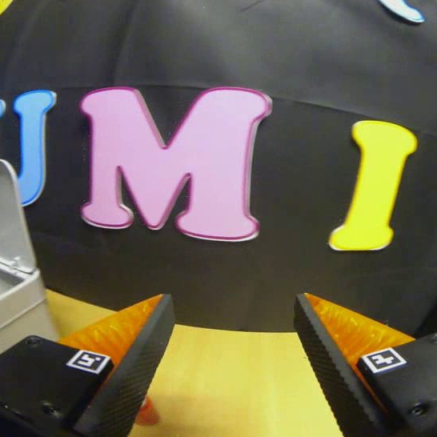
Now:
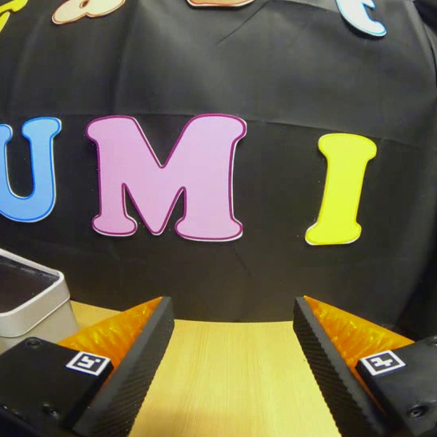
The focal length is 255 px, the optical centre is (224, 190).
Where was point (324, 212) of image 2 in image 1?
[354, 212]
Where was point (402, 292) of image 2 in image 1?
[426, 305]
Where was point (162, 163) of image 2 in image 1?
[165, 143]
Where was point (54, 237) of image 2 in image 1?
[40, 226]
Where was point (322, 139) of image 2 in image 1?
[357, 126]
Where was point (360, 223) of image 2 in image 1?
[392, 228]
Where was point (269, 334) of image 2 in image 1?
[276, 344]
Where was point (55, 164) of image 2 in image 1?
[45, 142]
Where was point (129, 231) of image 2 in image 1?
[122, 223]
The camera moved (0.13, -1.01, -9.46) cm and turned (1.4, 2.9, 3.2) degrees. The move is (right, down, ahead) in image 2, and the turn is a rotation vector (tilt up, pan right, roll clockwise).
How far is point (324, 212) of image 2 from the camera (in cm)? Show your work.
Match in image 1: (354, 212)
Lens distortion: too large to triangulate
Estimated depth ≈ 56.1 cm
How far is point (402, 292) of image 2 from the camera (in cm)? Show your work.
Match in image 1: (426, 305)
Lens distortion: too large to triangulate
Estimated depth ≈ 62.6 cm
